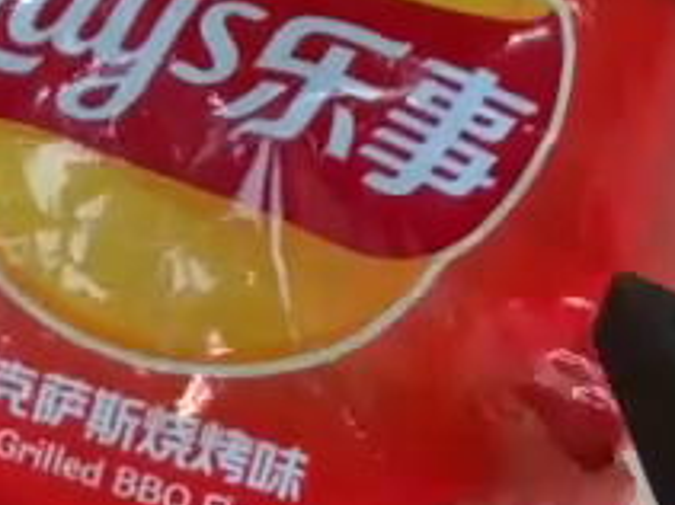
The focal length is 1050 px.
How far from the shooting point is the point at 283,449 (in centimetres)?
12.6

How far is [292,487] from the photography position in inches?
4.93

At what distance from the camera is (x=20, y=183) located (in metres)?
0.12

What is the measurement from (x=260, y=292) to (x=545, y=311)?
1.43 inches

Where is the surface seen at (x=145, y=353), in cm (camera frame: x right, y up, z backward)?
(-2.3, -1.2, -12.5)

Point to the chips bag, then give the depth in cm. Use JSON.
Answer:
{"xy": [222, 394], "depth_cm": 12.6}

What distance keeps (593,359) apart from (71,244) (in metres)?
0.07

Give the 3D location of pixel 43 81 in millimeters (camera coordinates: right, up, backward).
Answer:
(-36, 21, -128)

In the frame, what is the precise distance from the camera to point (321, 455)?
0.13m

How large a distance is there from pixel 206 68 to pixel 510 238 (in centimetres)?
4.3

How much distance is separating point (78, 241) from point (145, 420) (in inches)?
0.92

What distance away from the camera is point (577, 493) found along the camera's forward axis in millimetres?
139

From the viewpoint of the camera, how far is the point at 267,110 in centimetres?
13.3

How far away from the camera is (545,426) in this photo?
5.41 inches

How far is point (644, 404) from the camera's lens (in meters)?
0.12
